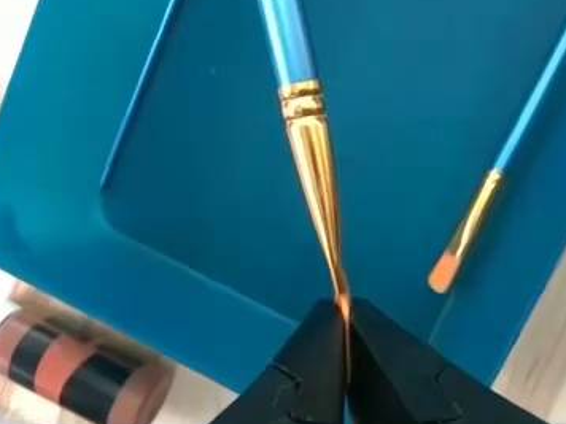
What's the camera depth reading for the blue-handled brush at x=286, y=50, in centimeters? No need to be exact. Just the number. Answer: 10
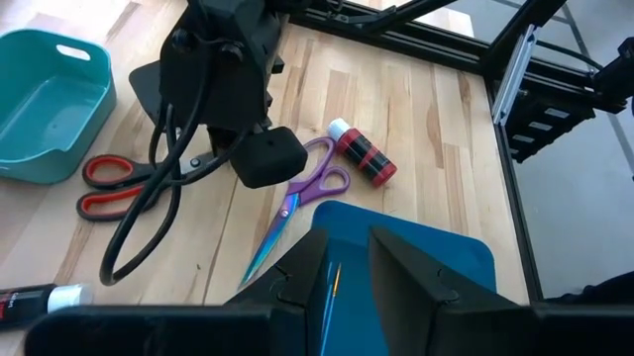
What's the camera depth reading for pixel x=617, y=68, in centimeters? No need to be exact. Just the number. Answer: 56
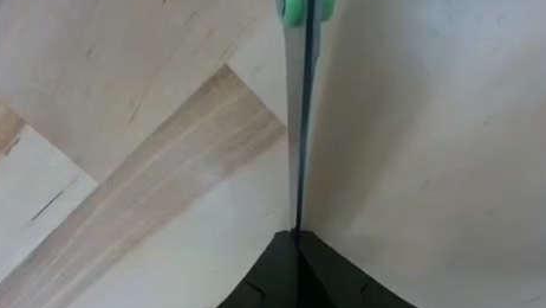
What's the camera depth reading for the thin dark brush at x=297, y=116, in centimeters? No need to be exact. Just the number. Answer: 9
